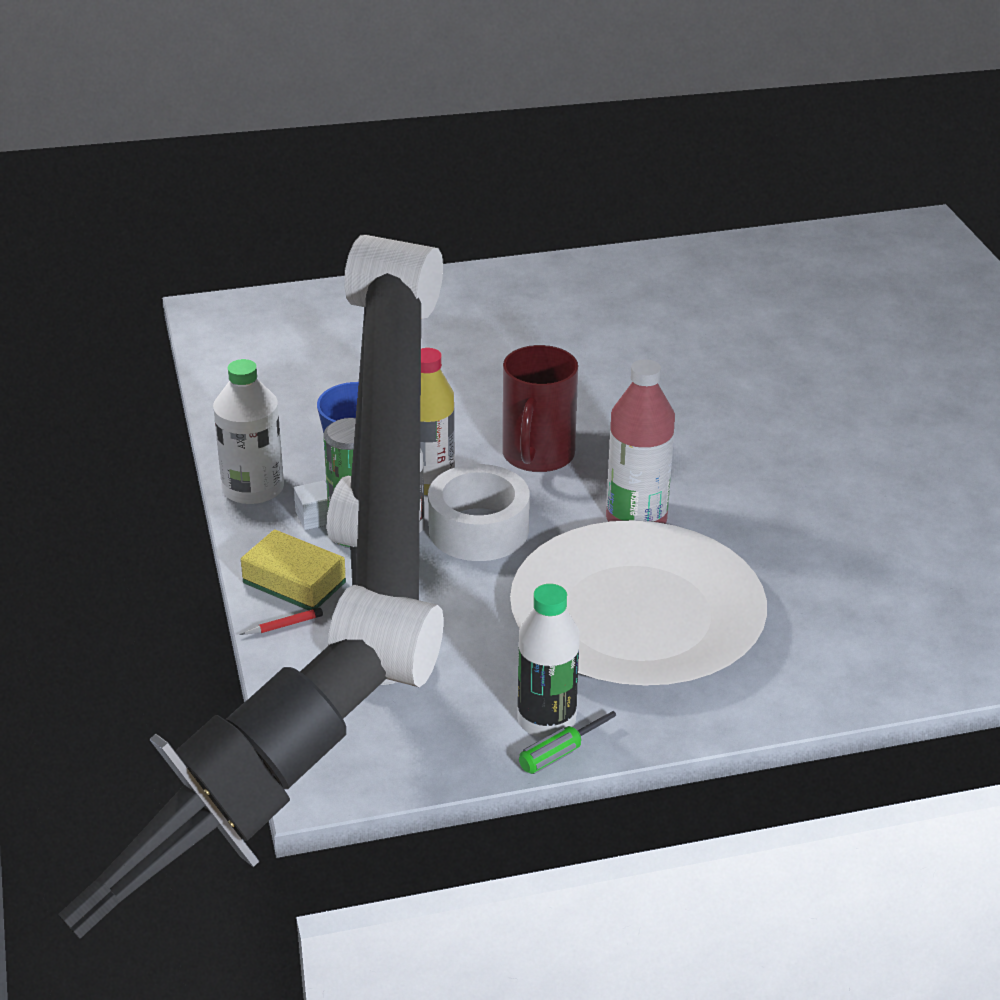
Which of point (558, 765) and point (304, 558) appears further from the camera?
point (304, 558)

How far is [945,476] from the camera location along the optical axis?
203.6 cm

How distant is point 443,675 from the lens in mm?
1769

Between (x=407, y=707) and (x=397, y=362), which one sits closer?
(x=397, y=362)

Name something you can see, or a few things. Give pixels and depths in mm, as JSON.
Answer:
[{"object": "cube", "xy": [311, 504], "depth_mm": 1933}, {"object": "pen", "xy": [285, 621], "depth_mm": 1820}]

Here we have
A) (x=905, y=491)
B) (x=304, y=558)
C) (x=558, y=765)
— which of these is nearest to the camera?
(x=558, y=765)

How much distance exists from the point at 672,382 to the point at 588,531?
335 mm

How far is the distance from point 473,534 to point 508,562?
0.050 metres

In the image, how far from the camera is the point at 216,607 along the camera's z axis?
3.177 m

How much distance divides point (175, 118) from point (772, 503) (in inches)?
118.39

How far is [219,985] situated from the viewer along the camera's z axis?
2.533 metres

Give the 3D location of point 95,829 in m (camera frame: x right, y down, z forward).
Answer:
(-0.606, 0.494, 2.763)

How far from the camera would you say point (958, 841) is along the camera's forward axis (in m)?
1.400

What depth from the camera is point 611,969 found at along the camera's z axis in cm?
138.7

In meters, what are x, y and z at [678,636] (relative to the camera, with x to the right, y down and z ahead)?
(0.175, 0.134, 1.811)

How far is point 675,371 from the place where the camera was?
2.204 m

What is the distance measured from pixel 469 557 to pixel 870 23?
3.383 m

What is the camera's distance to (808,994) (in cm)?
146.8
